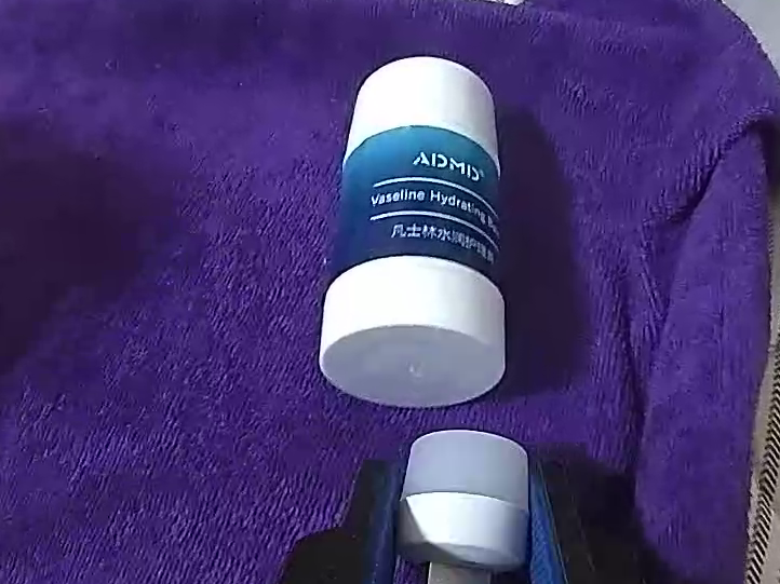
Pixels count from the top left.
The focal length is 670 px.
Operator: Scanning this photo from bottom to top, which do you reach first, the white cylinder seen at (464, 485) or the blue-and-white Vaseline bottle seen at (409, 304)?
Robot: The white cylinder.
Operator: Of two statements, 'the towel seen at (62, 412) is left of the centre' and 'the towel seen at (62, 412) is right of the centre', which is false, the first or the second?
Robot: The second.
